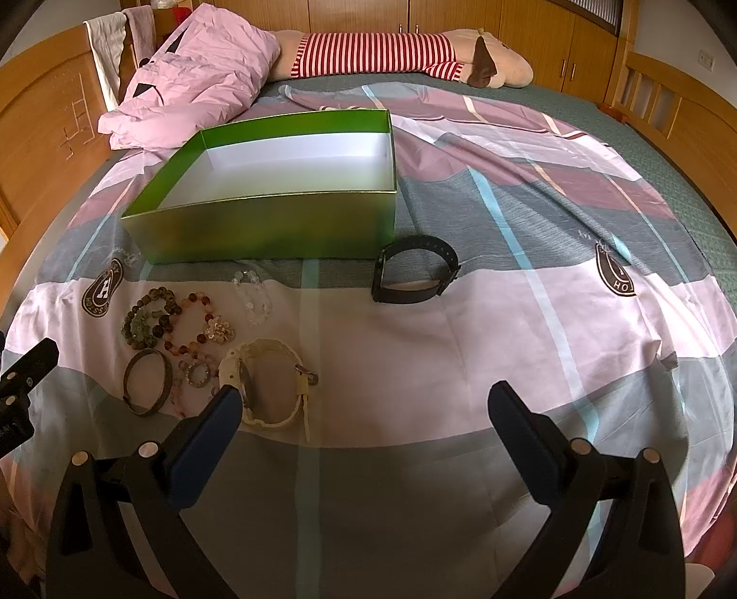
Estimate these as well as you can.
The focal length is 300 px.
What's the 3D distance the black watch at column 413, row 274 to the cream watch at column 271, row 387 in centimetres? 15.0
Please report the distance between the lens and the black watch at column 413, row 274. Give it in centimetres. 25.4
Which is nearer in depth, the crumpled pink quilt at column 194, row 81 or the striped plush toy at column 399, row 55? crumpled pink quilt
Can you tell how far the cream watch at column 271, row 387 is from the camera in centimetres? 19.6
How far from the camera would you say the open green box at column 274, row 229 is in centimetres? 23.4
